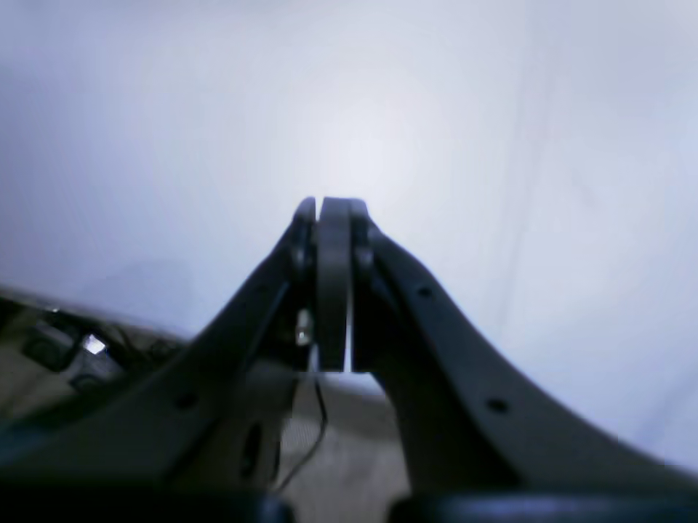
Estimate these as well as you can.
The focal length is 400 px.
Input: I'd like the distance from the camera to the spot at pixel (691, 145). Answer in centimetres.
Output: 22.8 cm
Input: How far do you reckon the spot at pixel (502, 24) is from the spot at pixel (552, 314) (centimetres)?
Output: 16.0 cm
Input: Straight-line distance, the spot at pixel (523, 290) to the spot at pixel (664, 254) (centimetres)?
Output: 8.7 cm
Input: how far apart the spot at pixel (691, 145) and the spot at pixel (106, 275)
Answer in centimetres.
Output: 32.9 cm
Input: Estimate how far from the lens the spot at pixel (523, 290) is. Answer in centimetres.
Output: 21.4 cm
